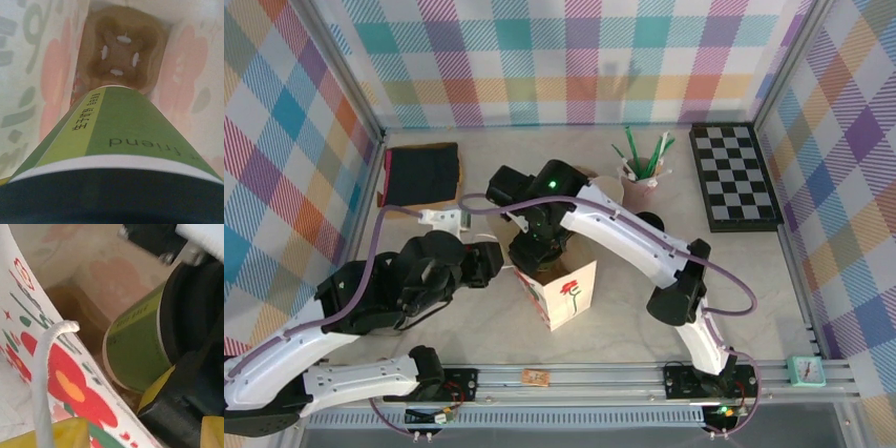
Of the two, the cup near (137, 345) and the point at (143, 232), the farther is the cup near (137, 345).
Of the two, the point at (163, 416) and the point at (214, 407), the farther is the point at (163, 416).
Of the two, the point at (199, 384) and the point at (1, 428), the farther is the point at (1, 428).
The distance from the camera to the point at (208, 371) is 0.12 m.
